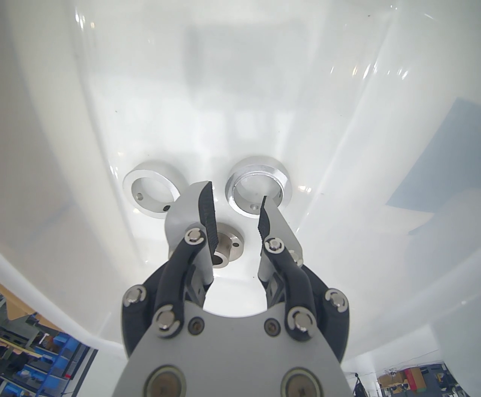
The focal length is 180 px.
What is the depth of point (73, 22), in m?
0.091
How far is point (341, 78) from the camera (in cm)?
9.7
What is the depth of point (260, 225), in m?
0.116
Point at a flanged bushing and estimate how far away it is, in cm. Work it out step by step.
Location: (230, 246)
Edges: (226, 265), (231, 226)
Apparent size = sqrt((231 - 226)^2 + (265 - 226)^2) = 39 px
Real size: about 3.9 cm
Depth = focal length * real size / apparent size = 180 * 3.9 / 39 = 18.0 cm
